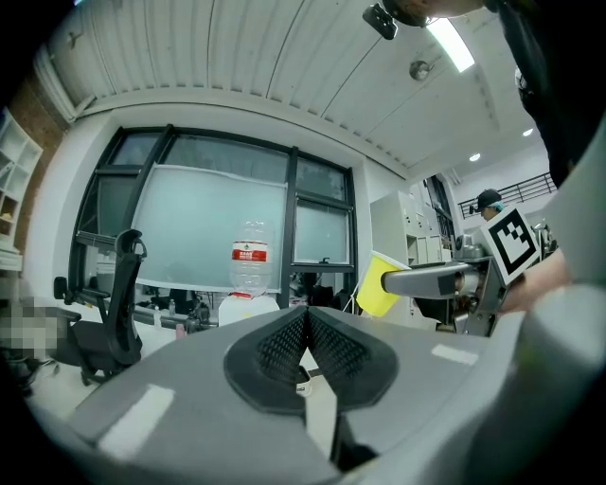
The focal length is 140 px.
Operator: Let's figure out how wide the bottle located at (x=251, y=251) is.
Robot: 208 millimetres
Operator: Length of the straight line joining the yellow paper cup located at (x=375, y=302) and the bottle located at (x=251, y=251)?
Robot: 633 millimetres
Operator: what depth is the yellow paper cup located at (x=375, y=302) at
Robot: 171 millimetres
